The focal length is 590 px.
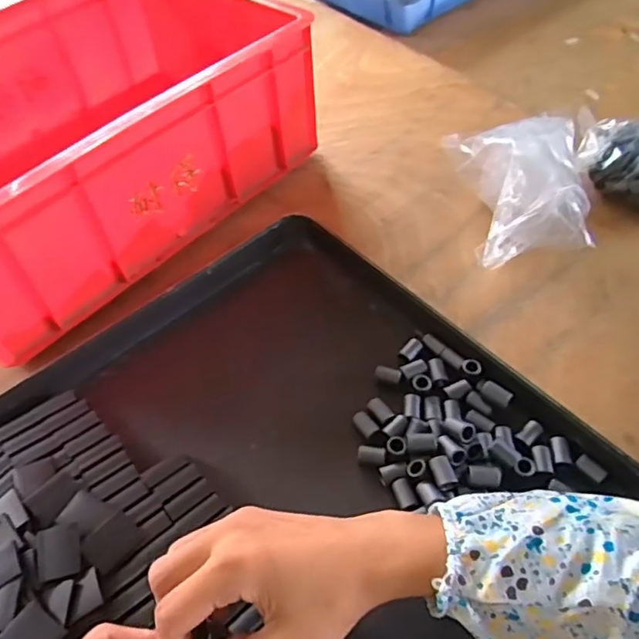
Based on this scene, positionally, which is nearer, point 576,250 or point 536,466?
point 536,466

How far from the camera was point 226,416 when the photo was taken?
0.459m

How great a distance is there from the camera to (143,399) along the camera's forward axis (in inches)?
18.43

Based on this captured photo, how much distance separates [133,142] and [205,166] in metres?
0.085

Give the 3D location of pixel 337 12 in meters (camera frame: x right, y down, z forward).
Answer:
(0.026, -0.440, 0.846)

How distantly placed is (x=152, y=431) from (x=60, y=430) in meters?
0.071

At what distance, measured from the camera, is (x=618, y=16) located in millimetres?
823

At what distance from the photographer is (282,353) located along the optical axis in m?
0.495

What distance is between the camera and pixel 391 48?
770mm

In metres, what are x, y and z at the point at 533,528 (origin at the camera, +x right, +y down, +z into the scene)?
(0.114, 0.111, 0.313)

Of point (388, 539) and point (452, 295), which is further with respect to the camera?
point (452, 295)

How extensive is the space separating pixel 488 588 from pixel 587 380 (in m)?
0.230

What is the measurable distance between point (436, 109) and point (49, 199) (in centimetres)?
43.9

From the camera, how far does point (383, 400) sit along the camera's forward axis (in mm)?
448

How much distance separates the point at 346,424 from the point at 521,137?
0.980ft

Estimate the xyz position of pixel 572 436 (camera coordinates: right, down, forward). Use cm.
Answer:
(18.0, 8.3, 41.9)

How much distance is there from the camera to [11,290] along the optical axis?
46.0 centimetres

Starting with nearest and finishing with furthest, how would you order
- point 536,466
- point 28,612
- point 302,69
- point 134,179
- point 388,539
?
1. point 388,539
2. point 28,612
3. point 536,466
4. point 134,179
5. point 302,69

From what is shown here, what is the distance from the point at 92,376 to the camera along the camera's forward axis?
48.7cm

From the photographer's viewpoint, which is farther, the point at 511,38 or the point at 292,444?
the point at 511,38

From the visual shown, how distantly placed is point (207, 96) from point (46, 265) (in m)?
0.194

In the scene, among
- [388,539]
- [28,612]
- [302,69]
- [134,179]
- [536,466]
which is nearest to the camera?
[388,539]

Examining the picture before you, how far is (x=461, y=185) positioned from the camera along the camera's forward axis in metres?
0.587
